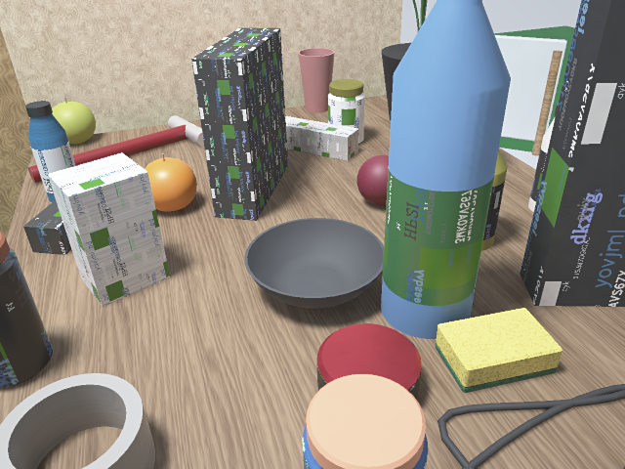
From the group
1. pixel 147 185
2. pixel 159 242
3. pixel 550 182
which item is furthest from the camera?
pixel 159 242

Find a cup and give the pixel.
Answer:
(316, 77)

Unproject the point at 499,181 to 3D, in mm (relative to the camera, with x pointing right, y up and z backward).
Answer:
(202, 57, -569)

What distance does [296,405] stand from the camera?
43.2 cm

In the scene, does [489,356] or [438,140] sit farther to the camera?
[489,356]

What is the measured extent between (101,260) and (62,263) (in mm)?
124

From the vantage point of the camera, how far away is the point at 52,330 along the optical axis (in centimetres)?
51.7

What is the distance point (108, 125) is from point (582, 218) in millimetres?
880

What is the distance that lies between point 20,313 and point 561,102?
49.5cm

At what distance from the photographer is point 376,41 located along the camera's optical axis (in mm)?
1127

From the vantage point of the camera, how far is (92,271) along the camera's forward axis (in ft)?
1.711

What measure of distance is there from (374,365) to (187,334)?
0.191m

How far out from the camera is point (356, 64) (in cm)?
113.9

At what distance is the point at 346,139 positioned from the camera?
818 mm

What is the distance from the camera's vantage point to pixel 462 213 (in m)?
0.422

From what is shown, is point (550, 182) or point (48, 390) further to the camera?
point (550, 182)

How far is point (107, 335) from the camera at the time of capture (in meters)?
0.509

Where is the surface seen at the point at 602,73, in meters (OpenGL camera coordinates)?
(0.223, 0.124, -0.405)
